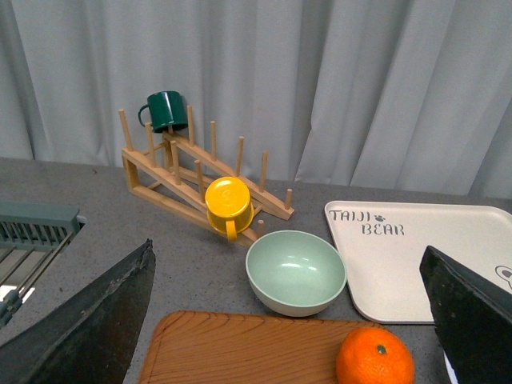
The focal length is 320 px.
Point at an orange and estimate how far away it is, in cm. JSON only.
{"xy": [374, 356], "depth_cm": 30.6}
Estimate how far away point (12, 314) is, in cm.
42.7
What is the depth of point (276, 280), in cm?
46.5
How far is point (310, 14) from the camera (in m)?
0.55
